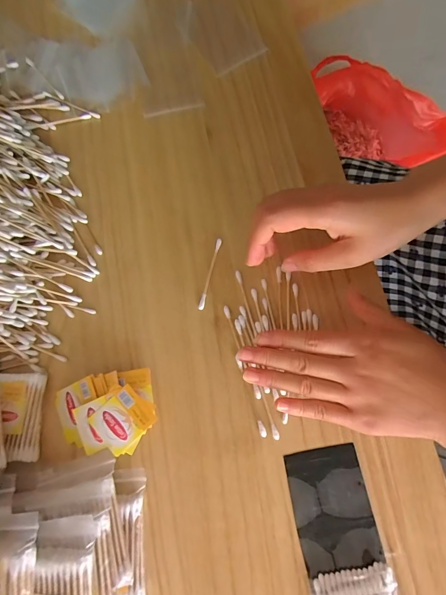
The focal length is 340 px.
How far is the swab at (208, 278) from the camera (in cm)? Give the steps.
Edge pixels: (220, 238), (200, 310)
Real span ≈ 7.2 cm
Span in the image = √((220 - 200)² + (310 - 238)²) = 75 px
Distance = focal length · real span / span in the image = 340 · 7.2 / 75 = 32.6 cm
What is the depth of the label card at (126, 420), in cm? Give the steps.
Edge pixels: (145, 399), (105, 446)
Real span ≈ 5.1 cm
Span in the image = √((145 - 105)² + (446 - 399)²) = 62 px
Distance = focal length · real span / span in the image = 340 · 5.1 / 62 = 28.0 cm
